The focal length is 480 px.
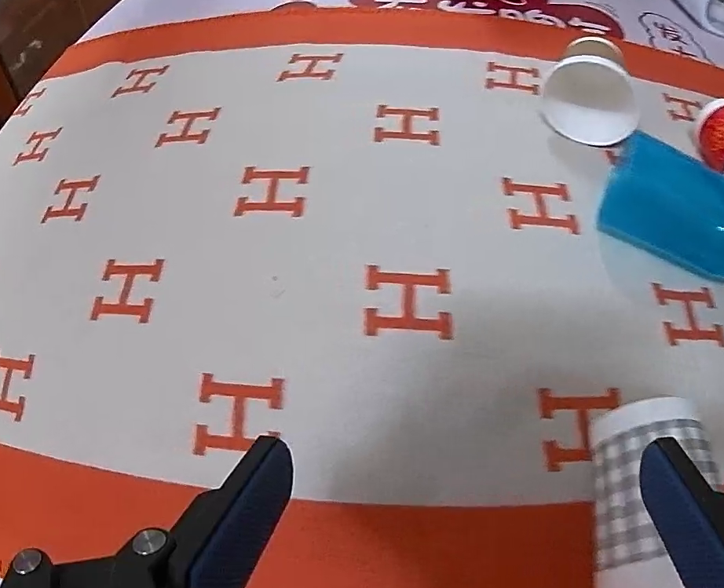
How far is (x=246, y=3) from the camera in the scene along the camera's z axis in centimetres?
47.4

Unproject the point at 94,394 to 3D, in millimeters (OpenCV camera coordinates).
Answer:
(-156, 54, 243)

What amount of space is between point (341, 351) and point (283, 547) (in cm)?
10.3

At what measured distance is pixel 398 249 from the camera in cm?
27.9

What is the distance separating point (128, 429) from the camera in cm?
23.2

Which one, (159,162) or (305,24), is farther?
(305,24)

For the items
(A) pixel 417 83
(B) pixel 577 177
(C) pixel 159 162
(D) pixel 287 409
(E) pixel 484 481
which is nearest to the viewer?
(E) pixel 484 481

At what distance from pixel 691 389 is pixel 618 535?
4.63 inches

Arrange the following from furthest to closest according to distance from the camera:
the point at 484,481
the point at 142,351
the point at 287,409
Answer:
the point at 142,351, the point at 287,409, the point at 484,481

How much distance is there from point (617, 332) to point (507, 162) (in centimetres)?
14.1

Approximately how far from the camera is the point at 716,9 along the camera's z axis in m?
0.429

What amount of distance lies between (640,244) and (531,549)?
0.663ft

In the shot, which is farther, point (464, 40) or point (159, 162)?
point (464, 40)

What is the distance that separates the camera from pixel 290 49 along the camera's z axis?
40.6cm

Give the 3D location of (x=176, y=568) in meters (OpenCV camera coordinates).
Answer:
(-0.035, 0.047, 0.071)

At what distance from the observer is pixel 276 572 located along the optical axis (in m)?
0.192

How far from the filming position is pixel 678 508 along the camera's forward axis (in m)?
0.077

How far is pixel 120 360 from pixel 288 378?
103mm

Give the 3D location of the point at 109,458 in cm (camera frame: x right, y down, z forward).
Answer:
(-13.9, 8.4, 22.3)

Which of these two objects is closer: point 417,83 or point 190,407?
point 190,407

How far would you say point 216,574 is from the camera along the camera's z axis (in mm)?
75

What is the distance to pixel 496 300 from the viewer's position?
10.17 inches

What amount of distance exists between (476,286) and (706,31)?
1.862ft
